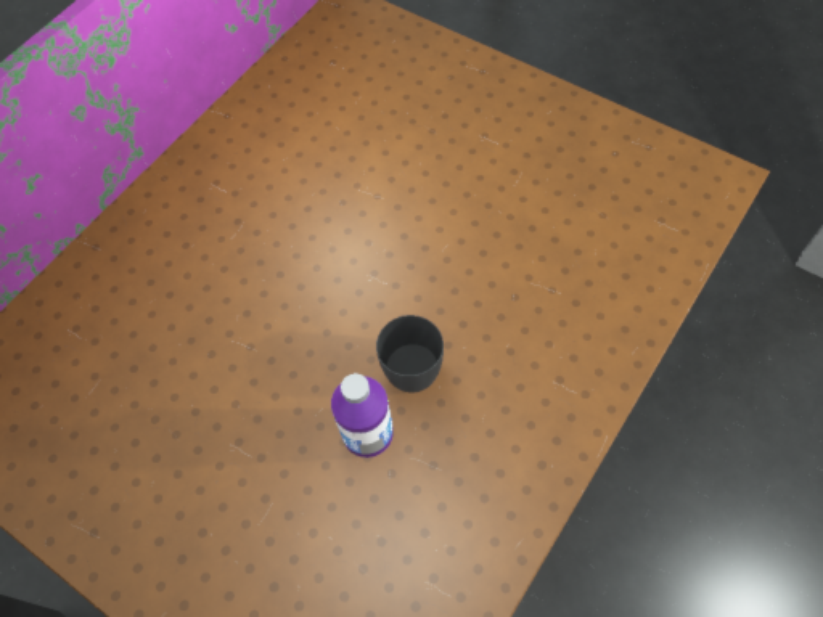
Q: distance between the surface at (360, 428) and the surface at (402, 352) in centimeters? 18.0 centimeters.
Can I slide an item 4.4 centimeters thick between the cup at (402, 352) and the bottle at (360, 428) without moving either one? No.
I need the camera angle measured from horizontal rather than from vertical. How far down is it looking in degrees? 62°.
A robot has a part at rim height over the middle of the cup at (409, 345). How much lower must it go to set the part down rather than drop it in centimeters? 6.9 centimeters.
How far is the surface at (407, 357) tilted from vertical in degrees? 90°.
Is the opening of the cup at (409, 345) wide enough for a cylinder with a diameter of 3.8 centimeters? Yes.
